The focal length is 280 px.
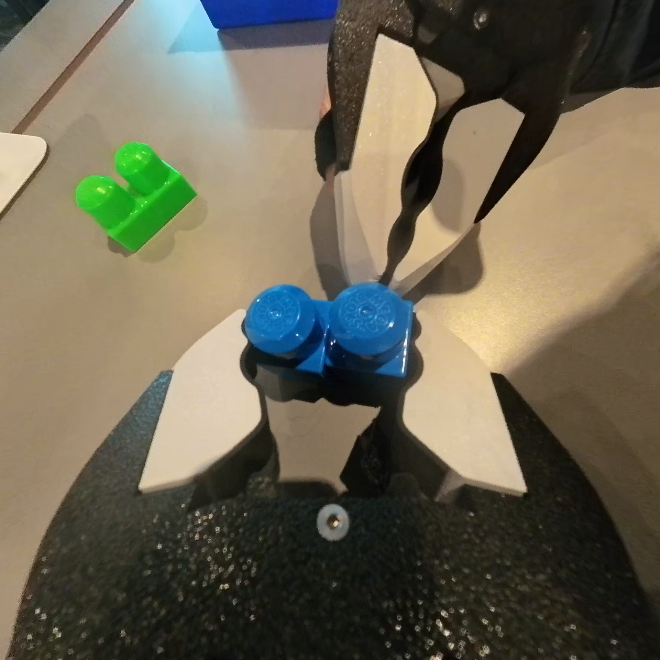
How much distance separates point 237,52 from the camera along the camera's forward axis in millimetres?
263

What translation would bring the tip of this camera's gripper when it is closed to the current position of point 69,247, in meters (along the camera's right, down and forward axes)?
(-0.205, -0.056, 0.073)

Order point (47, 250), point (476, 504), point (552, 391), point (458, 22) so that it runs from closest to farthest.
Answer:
point (476, 504) < point (458, 22) < point (552, 391) < point (47, 250)

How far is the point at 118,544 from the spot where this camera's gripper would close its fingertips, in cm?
11.2

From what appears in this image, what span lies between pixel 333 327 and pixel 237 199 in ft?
0.51

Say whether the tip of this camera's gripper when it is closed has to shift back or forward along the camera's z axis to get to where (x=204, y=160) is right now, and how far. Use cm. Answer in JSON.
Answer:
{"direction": "forward", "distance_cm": 7.8}

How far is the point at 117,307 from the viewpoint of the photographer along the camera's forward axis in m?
0.19

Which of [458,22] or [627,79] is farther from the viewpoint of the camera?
[627,79]

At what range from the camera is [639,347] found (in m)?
0.12

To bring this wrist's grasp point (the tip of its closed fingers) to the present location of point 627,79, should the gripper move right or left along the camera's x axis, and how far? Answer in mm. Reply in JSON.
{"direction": "right", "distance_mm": 179}

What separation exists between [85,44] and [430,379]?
0.54 m

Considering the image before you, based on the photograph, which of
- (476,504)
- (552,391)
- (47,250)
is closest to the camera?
(476,504)

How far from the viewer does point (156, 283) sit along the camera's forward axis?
0.19 meters

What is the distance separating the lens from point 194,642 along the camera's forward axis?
0.04 meters

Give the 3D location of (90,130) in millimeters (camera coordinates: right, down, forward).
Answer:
(-230, -192, 266)

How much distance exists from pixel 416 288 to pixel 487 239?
0.160 ft

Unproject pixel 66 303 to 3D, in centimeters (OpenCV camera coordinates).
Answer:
(-18.8, -1.9, 19.8)

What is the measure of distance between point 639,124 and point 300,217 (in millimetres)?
204

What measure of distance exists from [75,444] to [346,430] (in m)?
0.16

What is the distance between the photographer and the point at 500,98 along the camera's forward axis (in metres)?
0.10

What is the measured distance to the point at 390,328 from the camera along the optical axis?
0.09m

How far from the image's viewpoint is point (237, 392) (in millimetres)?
81

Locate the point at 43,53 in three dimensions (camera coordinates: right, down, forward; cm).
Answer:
(-35.3, -34.1, 34.2)

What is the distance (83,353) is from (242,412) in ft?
0.57

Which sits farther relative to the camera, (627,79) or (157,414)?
(627,79)

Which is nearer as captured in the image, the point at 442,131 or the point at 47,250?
the point at 442,131

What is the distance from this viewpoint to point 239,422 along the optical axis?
0.07 m
